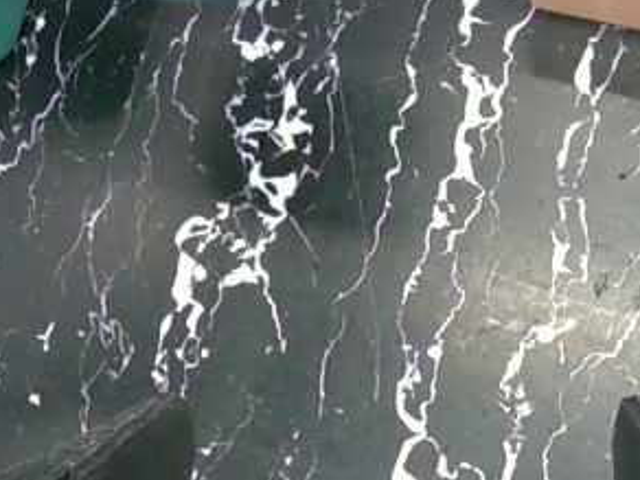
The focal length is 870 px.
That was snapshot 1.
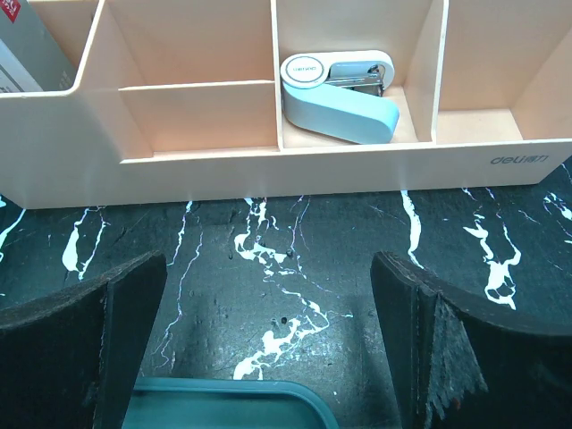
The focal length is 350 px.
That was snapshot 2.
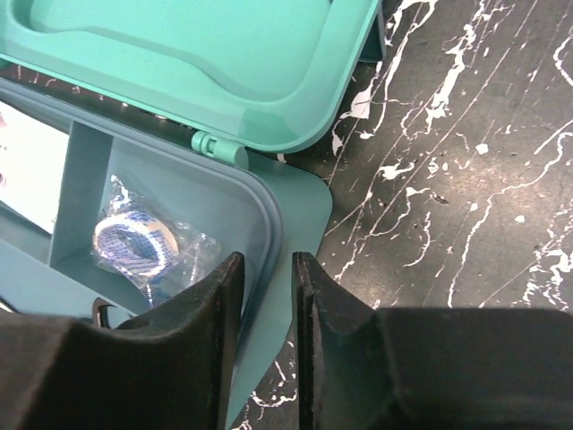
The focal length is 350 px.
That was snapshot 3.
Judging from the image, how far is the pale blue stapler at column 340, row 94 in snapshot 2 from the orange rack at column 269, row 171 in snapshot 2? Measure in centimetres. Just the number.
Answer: 5.4
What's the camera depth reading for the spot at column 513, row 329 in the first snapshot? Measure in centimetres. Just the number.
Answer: 42.6
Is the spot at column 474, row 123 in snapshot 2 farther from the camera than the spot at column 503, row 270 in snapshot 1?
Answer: nope
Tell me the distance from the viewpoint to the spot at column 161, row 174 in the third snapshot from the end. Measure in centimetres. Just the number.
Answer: 49.8
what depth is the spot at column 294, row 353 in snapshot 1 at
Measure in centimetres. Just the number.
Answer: 45.4
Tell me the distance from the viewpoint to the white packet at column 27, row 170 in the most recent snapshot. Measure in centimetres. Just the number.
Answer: 19.1
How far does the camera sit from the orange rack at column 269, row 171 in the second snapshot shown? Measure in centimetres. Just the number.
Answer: 19.1
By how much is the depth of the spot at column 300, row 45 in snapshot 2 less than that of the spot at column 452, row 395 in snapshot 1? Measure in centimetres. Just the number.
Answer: 23.7
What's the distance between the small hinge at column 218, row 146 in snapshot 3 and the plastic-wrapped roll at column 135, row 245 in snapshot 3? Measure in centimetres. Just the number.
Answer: 6.6
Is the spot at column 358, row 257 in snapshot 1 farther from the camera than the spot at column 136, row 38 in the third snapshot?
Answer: yep
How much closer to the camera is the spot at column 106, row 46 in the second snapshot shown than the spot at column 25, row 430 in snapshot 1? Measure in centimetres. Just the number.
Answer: 32.5
